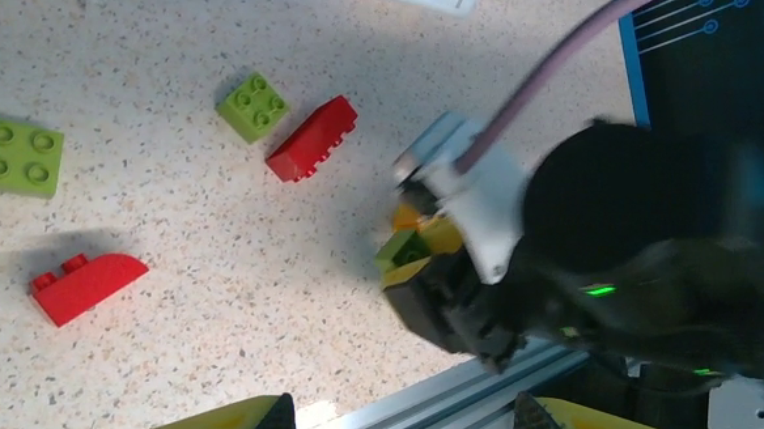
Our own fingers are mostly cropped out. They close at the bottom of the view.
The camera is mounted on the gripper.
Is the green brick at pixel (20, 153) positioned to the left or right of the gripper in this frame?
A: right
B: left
B
